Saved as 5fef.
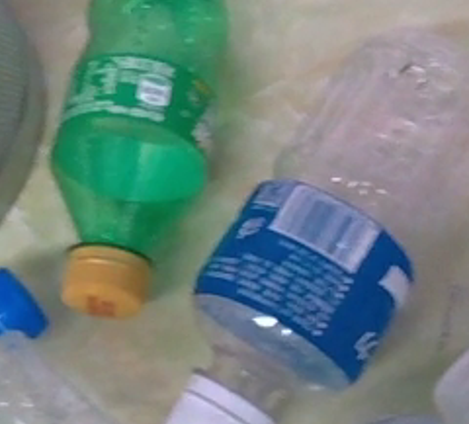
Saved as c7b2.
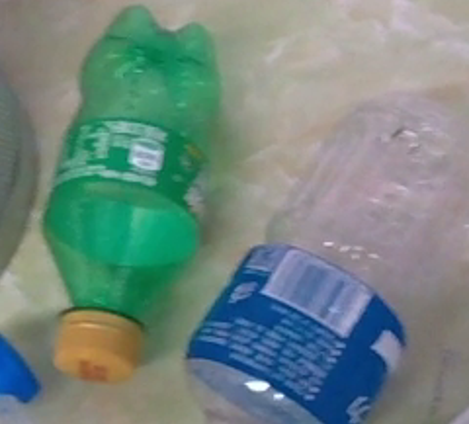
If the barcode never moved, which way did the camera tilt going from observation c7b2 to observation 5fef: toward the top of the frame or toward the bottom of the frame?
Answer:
toward the bottom of the frame
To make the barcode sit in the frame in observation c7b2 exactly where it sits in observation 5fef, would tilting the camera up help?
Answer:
no
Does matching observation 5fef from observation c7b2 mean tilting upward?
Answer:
no
